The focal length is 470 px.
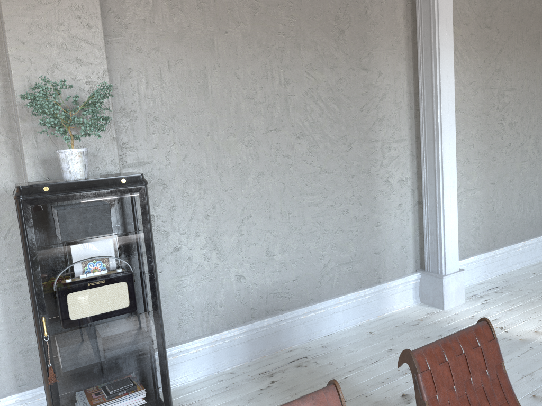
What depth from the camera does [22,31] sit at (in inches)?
92.5

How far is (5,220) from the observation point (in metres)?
2.55

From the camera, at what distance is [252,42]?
3.24 metres

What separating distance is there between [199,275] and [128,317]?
2.84 ft

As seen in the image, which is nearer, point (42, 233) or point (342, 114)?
point (42, 233)

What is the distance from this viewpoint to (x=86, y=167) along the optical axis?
2.27m

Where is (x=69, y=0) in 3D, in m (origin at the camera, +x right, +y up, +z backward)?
(-1.16, 1.06, -2.45)

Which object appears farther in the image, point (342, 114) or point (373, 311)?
point (373, 311)

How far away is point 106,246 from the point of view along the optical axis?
2.24 metres

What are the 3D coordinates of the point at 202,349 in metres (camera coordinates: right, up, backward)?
(-0.60, -1.00, -3.19)

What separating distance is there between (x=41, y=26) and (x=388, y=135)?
264 cm

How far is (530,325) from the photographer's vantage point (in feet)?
12.0

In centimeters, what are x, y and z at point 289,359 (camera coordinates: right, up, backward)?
(-1, -113, -339)

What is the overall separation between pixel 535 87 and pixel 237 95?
3.54 meters

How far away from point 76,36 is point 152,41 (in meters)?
0.50

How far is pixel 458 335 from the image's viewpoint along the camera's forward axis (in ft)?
6.58

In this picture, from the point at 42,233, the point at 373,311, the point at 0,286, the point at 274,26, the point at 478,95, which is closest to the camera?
the point at 42,233

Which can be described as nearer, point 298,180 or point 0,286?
point 0,286

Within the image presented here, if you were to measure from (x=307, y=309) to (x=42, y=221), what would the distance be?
2.10 metres

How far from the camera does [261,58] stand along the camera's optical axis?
3.28 metres

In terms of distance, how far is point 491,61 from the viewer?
4.61 m

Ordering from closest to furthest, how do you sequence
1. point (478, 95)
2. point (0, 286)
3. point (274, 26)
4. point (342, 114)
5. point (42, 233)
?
point (42, 233) < point (0, 286) < point (274, 26) < point (342, 114) < point (478, 95)

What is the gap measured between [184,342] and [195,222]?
31.7 inches
